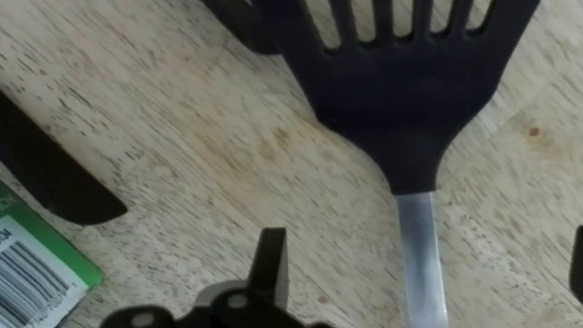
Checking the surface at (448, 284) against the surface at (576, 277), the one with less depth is the surface at (576, 277).
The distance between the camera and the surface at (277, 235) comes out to 149 mm.
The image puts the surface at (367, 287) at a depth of 211 mm.
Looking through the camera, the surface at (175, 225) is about 212 mm away.
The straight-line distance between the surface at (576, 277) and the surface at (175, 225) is 144 mm.
